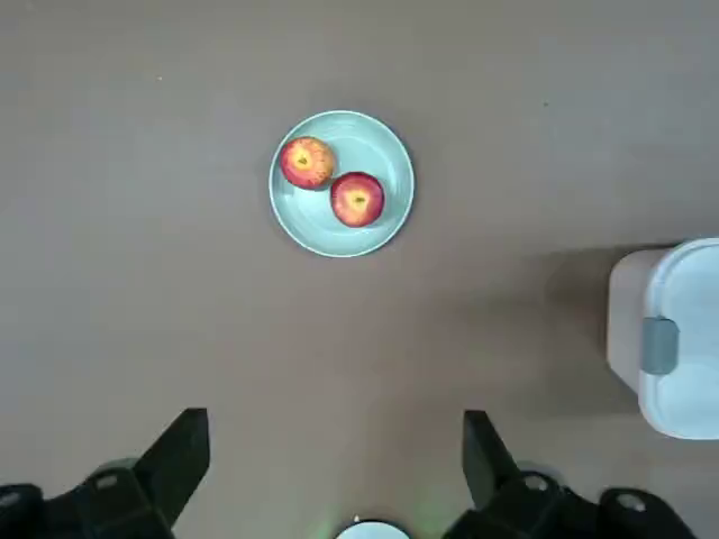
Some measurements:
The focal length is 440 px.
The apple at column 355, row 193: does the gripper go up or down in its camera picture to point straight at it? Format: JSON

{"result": "up"}

